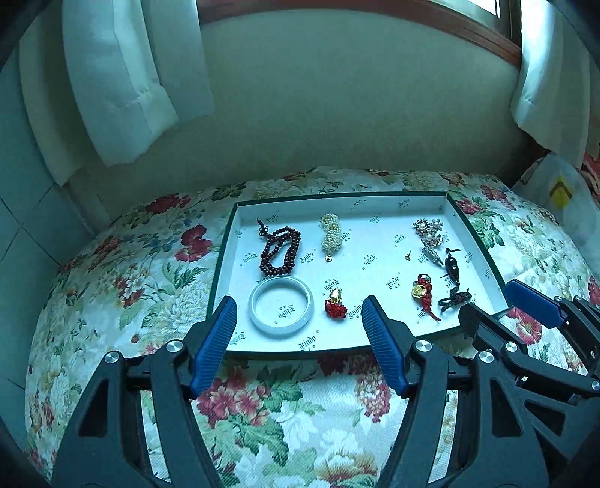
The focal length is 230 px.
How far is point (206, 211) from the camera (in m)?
0.40
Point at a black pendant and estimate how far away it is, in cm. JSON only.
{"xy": [452, 268], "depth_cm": 24.0}
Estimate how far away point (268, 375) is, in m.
0.19
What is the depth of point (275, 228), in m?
0.33
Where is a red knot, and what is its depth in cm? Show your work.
Location: (335, 304)
Endpoints: (330, 292), (339, 319)
Size in the image = sqrt((339 - 330)**2 + (319 - 292)**2) = 28 px
Actual size ~ 3.0 cm
Depth = focal length * actual size / size in the image = 230 * 3.0 / 28 = 24.6 cm
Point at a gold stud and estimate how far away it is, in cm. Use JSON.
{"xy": [408, 256], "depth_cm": 27.2}
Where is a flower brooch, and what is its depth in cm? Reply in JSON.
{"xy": [428, 229], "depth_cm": 28.6}
